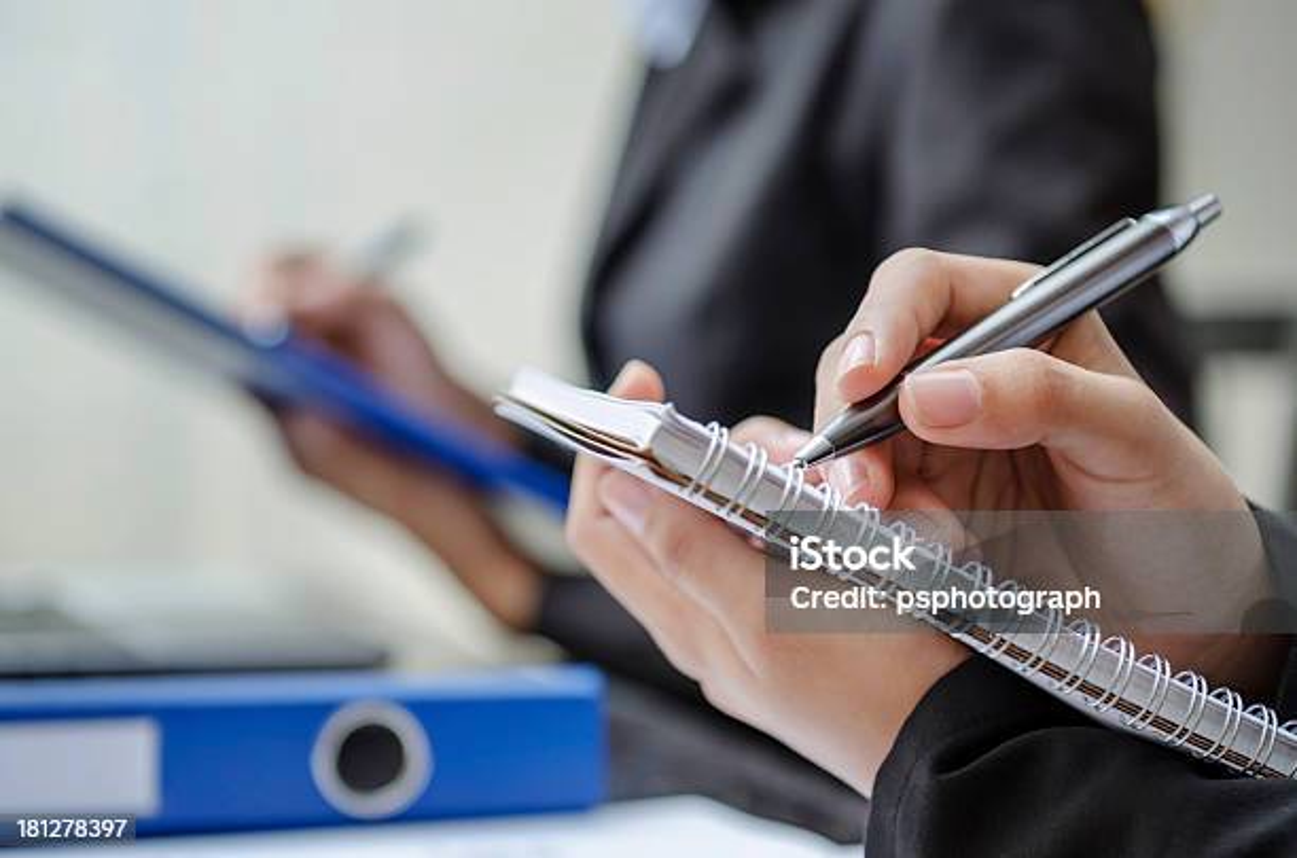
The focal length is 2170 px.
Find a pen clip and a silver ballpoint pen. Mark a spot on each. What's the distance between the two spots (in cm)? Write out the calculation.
Pen clip: pixel (1075, 255), depth ≈ 54.9 cm
Silver ballpoint pen: pixel (1031, 312), depth ≈ 53.6 cm
Offset across the image ≈ 2.0 cm
Depth offset = 54.9 - 53.6 = 1.3 cm
Distance = √(offset across the image² + depth offset²) = √(2.0² + 1.3²) = 2.4 cm
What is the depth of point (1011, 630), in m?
0.525
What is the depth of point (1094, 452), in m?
0.534
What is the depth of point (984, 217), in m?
0.730
